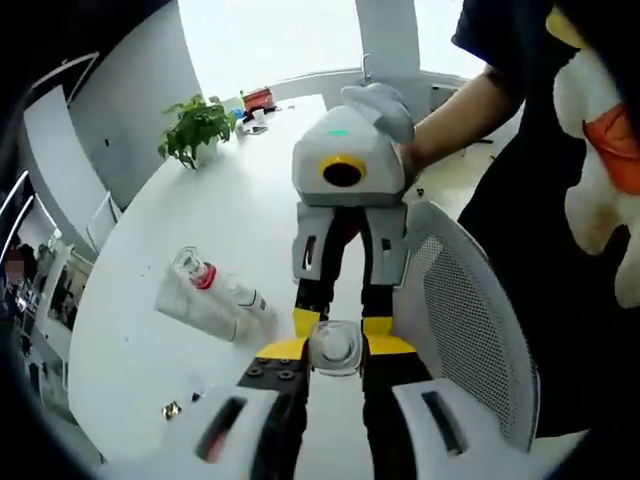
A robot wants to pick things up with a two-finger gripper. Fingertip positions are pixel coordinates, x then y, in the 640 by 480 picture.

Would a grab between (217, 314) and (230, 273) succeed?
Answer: No

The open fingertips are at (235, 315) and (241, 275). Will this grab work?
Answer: Yes

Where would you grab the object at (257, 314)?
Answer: [[236, 317], [247, 274]]

